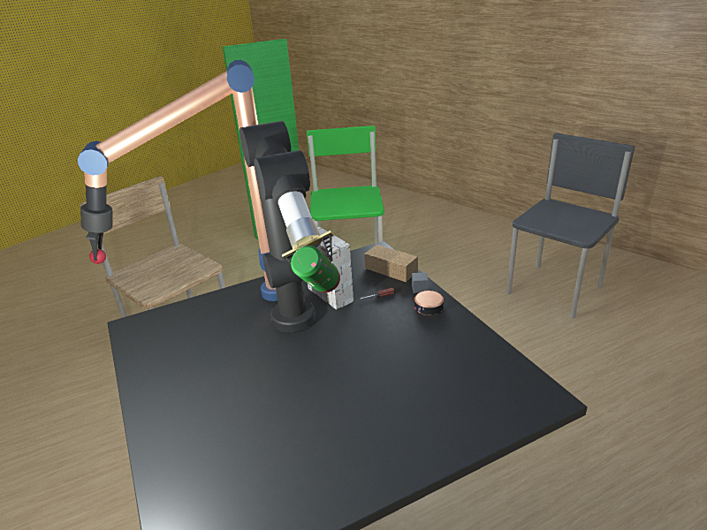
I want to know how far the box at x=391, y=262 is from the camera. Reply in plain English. It's roughly 1.70 metres from the lens.
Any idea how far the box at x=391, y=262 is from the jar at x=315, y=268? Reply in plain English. Around 0.68 metres.
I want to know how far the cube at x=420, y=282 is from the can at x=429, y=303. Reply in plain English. It's about 0.11 metres.
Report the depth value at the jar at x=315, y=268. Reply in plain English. Depth: 1.05 metres.
